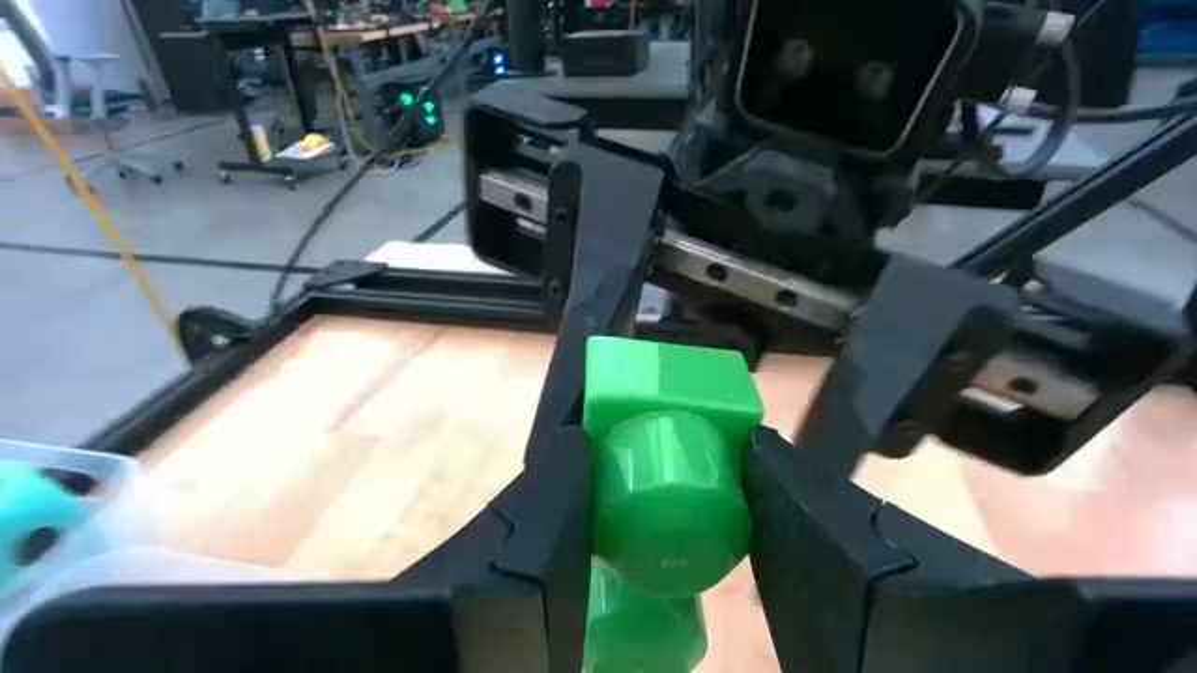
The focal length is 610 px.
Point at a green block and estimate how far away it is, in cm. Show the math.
Pixel: (670, 414)
Endpoints: (657, 593), (677, 347)
Apparent span = √((677 - 657)² + (593 - 347)²) = 247 px
Physical span ≈ 4.4 cm
Depth = focal length × physical span / apparent span = 610 × 4.4 / 247 = 10.9 cm
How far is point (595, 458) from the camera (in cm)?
10.4
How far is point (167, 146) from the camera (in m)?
4.288
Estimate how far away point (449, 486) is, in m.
0.370
